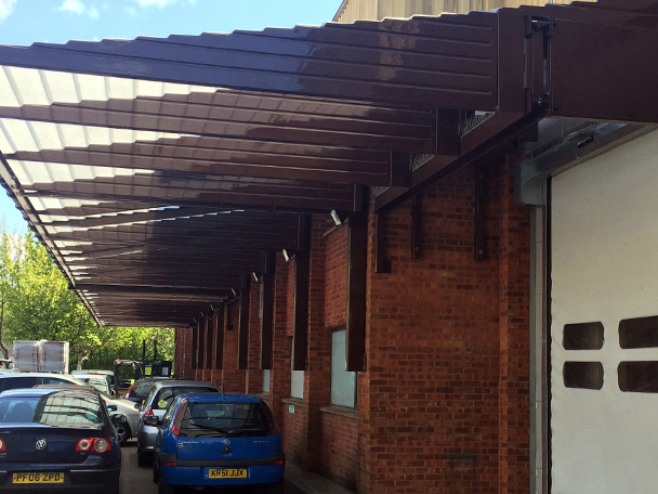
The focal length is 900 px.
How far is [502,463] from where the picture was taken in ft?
36.4

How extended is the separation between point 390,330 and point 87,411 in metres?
3.89

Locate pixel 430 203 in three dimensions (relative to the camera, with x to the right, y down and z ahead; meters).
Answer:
(1.31, -0.56, 11.58)

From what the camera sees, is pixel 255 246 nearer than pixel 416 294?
No

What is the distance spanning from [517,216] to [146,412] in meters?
8.09

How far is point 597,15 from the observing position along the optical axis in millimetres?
6842

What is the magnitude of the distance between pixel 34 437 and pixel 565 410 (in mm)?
5990

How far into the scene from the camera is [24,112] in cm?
860

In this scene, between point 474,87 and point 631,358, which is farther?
point 631,358

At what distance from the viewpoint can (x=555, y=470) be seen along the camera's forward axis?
10.5 metres

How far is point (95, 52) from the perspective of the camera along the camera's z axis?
6.86 metres

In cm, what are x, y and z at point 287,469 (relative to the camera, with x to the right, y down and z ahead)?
(-71, 381, 1532)

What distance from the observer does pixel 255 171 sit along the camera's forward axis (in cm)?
1083

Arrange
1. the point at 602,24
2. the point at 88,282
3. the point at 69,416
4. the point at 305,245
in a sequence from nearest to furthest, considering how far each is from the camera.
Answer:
the point at 602,24 < the point at 69,416 < the point at 305,245 < the point at 88,282

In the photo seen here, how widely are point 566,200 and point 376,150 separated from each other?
2.49 meters

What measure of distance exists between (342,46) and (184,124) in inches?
107

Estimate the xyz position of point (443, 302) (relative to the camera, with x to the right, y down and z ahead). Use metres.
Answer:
(1.47, 0.72, 11.52)

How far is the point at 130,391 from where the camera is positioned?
28.0m

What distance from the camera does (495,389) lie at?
1140cm

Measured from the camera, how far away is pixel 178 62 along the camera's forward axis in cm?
692

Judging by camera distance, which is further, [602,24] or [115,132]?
[115,132]

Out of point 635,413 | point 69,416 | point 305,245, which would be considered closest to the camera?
point 635,413

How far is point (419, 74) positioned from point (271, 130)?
2597mm
